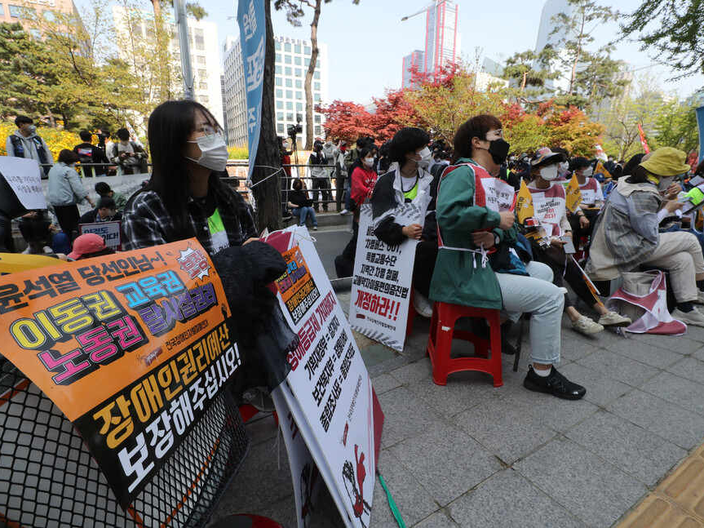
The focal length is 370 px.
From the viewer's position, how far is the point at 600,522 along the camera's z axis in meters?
1.65

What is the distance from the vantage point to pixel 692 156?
2013 centimetres

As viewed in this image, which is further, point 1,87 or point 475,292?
point 1,87

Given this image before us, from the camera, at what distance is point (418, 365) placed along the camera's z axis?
3079 mm

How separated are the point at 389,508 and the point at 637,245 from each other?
3.67 m

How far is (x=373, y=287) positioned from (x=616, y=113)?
117 feet

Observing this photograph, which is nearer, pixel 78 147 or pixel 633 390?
pixel 633 390

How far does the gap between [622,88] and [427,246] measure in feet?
121

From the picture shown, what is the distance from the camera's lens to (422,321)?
4.08 m

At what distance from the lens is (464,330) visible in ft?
10.3

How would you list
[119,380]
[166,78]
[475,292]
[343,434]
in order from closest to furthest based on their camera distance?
[119,380]
[343,434]
[475,292]
[166,78]

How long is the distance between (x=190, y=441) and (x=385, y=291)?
2.49 m

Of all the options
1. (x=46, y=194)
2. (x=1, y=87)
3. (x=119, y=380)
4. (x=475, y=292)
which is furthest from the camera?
(x=1, y=87)

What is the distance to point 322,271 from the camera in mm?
2052

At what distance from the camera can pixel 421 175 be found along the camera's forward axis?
3394mm

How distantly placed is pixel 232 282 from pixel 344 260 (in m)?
3.47

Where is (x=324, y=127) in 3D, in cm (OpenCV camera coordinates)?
(-165, -819, 2234)

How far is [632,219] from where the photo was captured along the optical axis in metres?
3.72

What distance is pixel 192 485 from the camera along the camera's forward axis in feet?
3.47

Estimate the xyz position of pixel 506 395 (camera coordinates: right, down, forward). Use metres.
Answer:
(1.10, 0.93, 2.63)

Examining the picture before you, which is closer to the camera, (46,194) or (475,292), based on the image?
(475,292)

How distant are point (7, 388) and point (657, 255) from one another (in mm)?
5060

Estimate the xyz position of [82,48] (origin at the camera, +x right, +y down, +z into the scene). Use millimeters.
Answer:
(-12090, -9687, 16778)
